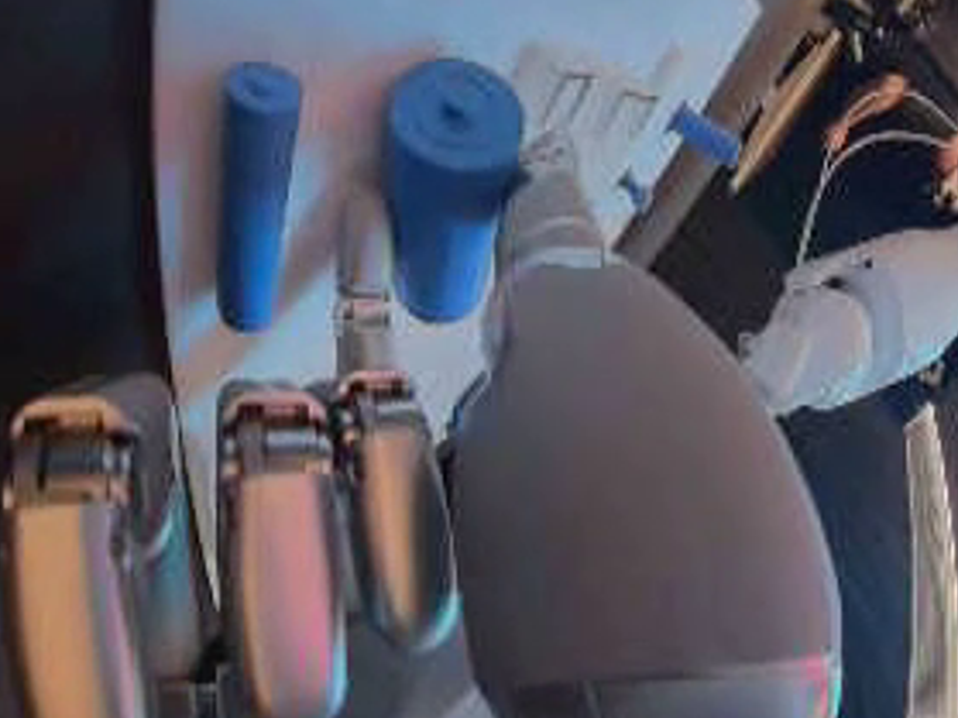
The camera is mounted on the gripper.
Q: Tell me the actual length of the thinner blue cylinder at (255, 194). Report lengths in cm.
A: Roughly 4.8cm.
Q: What depth would a depth sensor at the camera report for the thinner blue cylinder at (255, 194)? Report lengths in cm.
A: Roughly 7.9cm.
